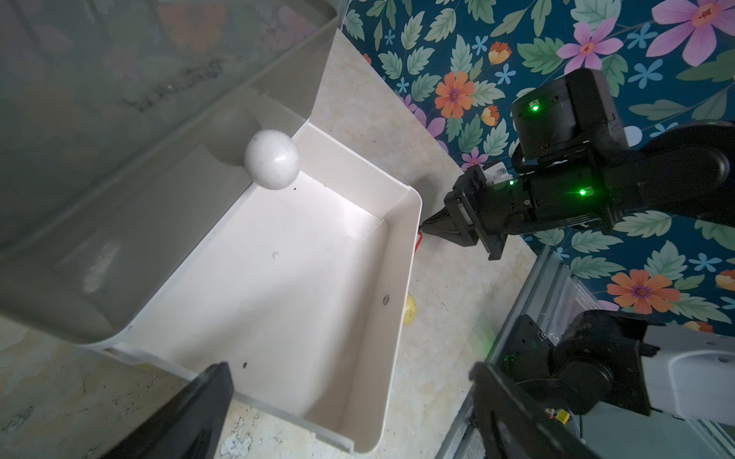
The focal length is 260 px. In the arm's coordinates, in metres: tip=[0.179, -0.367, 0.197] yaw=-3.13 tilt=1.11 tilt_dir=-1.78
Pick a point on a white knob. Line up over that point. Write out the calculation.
White knob: at (271, 152)
Going straight down, the gripper lands at: (275, 401)
Gap right in the picture: about -0.047 m
Gap up in the picture: about 0.090 m
Picture right, in the arm's axes = (cos(yaw), sin(yaw)) = (cos(-3.13), sin(-3.13)) = (-1.000, -0.012)
Picture up, in the arm's axes = (-sin(yaw), cos(yaw)) = (0.012, -1.000)
Move = gap right * picture right + gap up * picture up = -0.047 * (-1.000, -0.012) + 0.090 * (0.012, -1.000) = (0.048, -0.089) m
New position = tip + move = (0.179, -0.367) + (0.048, -0.089) = (0.227, -0.456) m
Distance to move = sqrt(0.048^2 + (-0.089)^2) = 0.101 m
Lined up before moving (within 0.02 m)? 0.101 >= 0.02, so no
